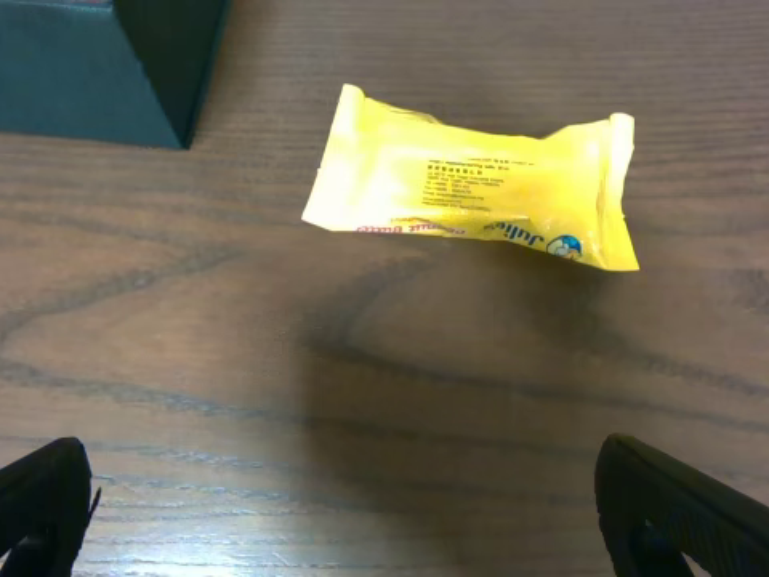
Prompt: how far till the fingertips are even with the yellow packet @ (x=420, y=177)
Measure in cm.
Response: Around 13.1 cm

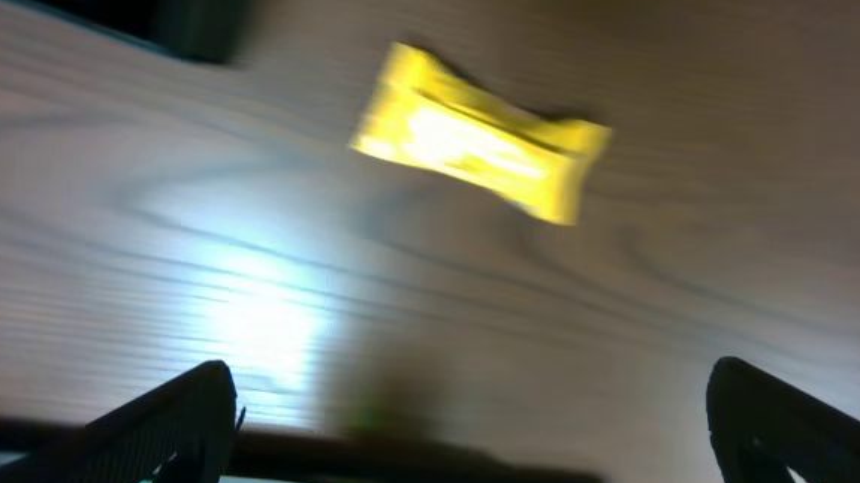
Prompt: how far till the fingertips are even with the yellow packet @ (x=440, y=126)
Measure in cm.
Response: Around 19.5 cm

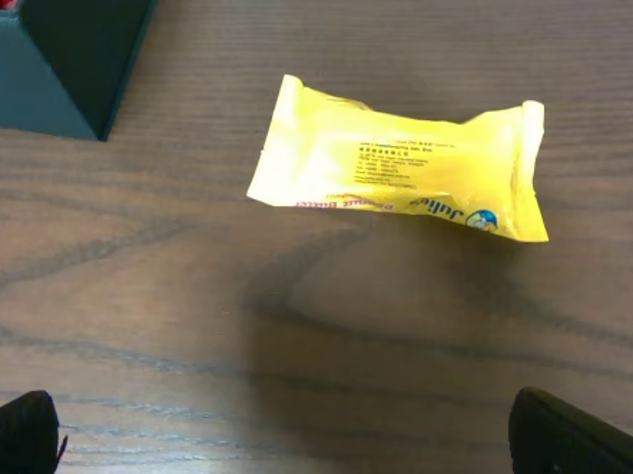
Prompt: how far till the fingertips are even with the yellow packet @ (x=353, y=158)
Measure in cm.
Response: Around 13.0 cm

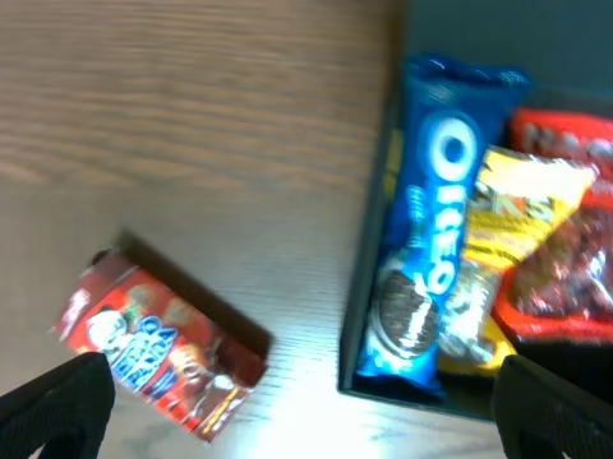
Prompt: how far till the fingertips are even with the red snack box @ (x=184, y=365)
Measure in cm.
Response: Around 14.0 cm

